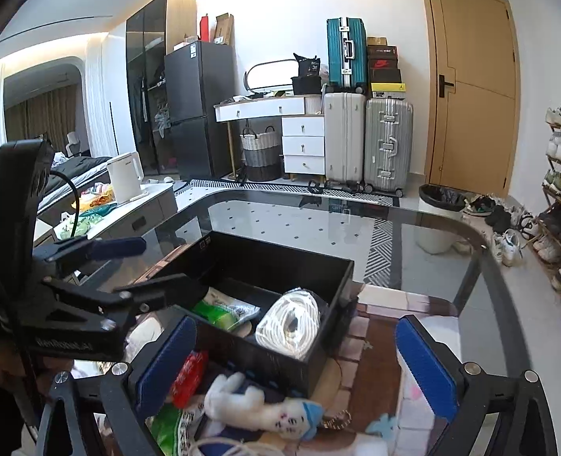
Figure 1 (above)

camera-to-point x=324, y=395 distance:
17.2 cm
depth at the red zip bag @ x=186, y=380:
16.7 cm
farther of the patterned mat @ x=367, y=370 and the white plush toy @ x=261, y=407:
The patterned mat
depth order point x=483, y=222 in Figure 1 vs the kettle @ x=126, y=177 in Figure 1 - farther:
Point x=483, y=222 in Figure 1
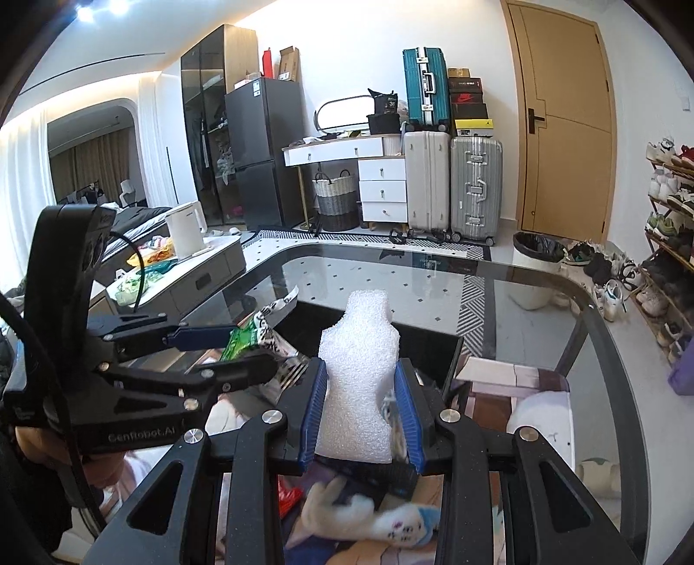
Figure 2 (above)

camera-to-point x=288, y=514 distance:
15.2 cm
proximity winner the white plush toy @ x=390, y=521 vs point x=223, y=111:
The white plush toy @ x=390, y=521
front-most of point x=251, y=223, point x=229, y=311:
Point x=229, y=311
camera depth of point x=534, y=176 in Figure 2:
163.4 cm
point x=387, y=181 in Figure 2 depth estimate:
174.2 cm
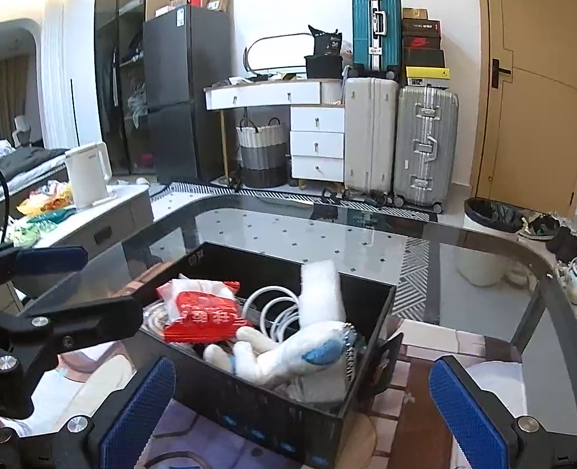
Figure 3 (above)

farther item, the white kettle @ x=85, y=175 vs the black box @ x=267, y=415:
The white kettle
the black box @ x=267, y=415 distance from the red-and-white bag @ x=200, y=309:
8.0 cm
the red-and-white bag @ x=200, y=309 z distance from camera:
19.0 cm
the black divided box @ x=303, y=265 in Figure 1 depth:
24.8 cm
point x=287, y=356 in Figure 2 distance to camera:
16.3 cm
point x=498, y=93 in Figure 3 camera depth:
162.6 cm
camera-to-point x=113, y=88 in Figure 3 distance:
235.4 cm
